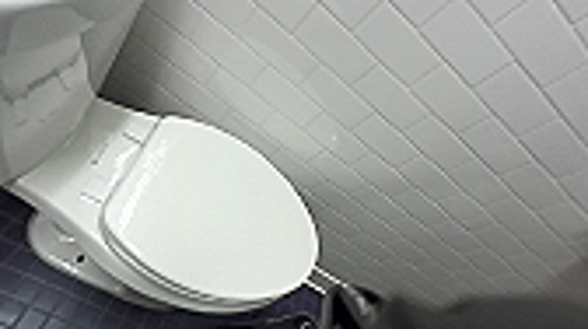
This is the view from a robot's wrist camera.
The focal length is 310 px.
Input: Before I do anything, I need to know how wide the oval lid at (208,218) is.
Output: 408 mm
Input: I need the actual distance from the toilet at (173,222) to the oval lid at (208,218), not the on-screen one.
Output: 68 mm
